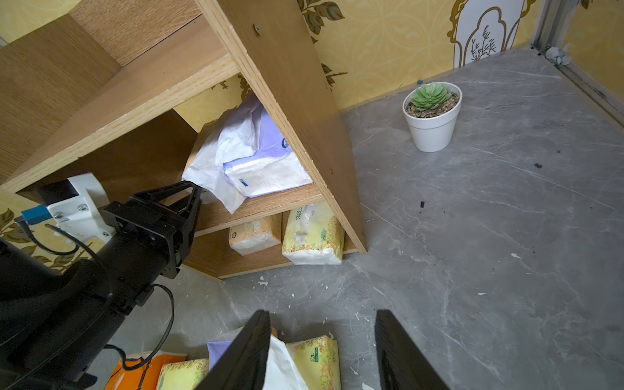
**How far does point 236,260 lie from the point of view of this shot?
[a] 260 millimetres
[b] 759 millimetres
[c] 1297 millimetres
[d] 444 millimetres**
[d]

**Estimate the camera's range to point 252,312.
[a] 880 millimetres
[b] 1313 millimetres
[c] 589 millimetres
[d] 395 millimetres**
[d]

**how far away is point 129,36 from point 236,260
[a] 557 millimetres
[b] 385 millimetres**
[b]

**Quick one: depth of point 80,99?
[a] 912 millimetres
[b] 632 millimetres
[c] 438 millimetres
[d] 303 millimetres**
[d]

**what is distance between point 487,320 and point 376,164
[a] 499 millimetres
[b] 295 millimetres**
[b]

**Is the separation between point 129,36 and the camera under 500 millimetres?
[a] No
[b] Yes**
[b]

